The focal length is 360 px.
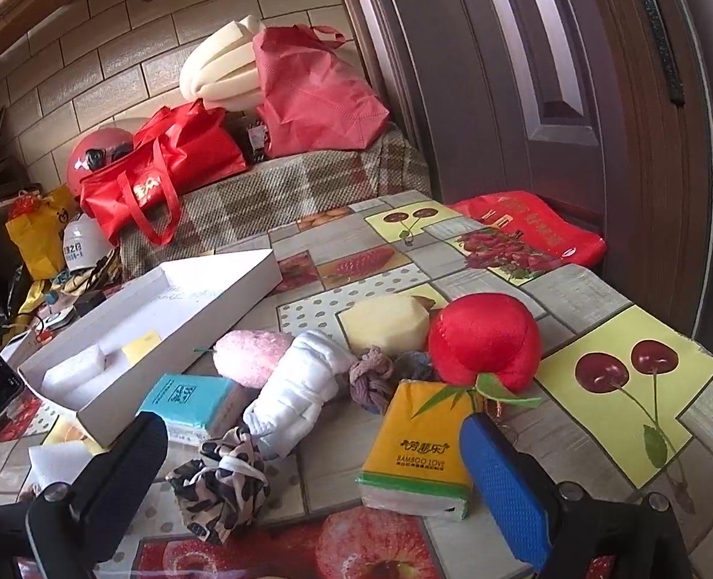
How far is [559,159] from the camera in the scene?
0.595 metres

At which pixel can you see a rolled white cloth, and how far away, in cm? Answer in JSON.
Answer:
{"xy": [300, 397], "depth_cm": 20.4}

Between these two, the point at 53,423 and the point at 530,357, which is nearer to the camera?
the point at 530,357

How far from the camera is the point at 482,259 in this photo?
1.237 ft

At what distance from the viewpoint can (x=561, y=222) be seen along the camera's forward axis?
63.1 cm

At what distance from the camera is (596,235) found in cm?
54.3

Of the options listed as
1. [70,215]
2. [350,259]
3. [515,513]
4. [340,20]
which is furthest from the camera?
[340,20]

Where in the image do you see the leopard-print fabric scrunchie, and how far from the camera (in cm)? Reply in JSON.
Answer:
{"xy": [217, 486], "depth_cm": 14.7}

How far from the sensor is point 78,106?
0.824 meters

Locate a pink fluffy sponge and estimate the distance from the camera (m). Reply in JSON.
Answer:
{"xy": [253, 357], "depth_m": 0.234}

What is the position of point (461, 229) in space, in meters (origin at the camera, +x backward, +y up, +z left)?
(-0.474, 0.082, -0.144)

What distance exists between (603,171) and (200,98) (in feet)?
2.698

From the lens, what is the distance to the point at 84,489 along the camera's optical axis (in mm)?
56

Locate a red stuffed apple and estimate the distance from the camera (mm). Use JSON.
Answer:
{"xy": [484, 339], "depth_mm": 181}

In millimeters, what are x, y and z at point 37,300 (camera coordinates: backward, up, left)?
(-742, -15, 912)

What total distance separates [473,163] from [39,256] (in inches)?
47.05

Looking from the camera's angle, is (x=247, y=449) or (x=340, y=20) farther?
(x=340, y=20)

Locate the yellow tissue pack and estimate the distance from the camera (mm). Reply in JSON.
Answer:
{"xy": [420, 454], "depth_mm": 156}

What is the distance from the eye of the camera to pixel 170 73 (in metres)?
0.876

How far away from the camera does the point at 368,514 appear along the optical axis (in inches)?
6.20

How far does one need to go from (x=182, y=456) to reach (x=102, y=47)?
1288 millimetres

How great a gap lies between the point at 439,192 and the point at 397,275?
1.591 feet
